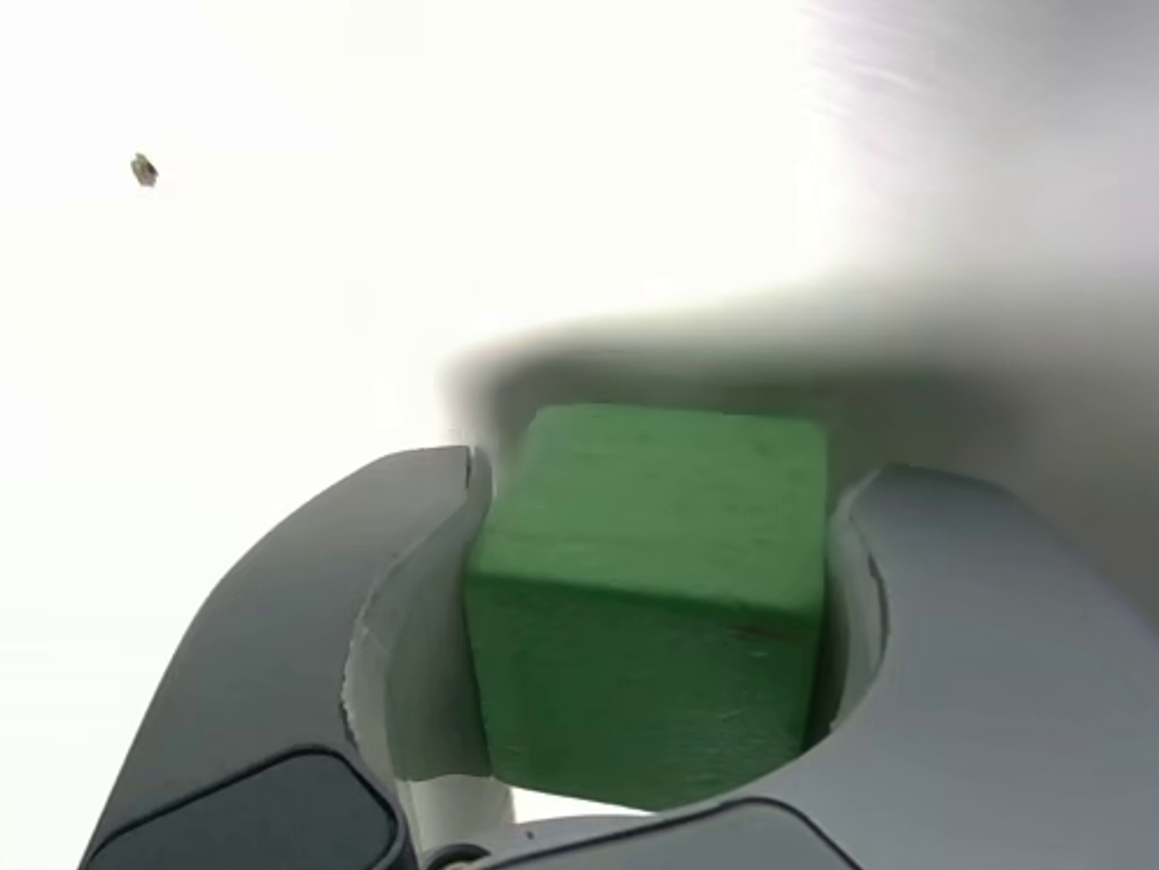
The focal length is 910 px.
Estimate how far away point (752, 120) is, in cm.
11.3
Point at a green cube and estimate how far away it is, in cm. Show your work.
Pixel: (651, 600)
Edge pixels: (466, 595), (822, 620)
Span in the image = √((822 − 466)² + (620 − 595)²) = 357 px
Real span ≈ 3.8 cm
Distance = focal length × real span ÷ span in the image = 910 × 3.8 ÷ 357 = 9.7 cm
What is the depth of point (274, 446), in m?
0.177
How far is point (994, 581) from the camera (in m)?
0.078
